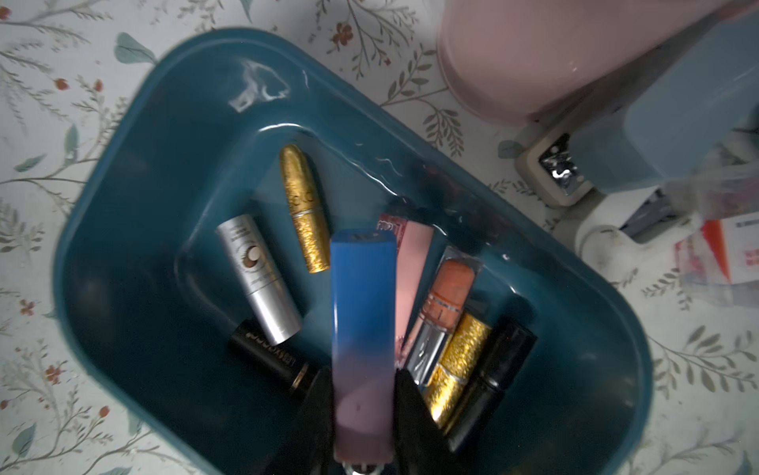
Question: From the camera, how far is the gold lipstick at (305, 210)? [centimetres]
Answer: The gold lipstick at (305, 210) is at a depth of 15.7cm.

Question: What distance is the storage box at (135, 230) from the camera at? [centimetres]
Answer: The estimated depth of the storage box at (135, 230) from the camera is 14.1cm.

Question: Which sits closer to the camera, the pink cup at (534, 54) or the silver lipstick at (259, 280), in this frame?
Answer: Of the two, the pink cup at (534, 54) and the silver lipstick at (259, 280), the one nearest the camera is the pink cup.

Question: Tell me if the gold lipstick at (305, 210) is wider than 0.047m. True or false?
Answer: False.

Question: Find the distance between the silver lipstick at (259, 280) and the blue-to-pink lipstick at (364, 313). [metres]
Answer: The 3D distance between the silver lipstick at (259, 280) and the blue-to-pink lipstick at (364, 313) comes to 0.102m.

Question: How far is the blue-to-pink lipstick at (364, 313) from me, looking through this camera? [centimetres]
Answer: The distance from the camera to the blue-to-pink lipstick at (364, 313) is 7.8cm.

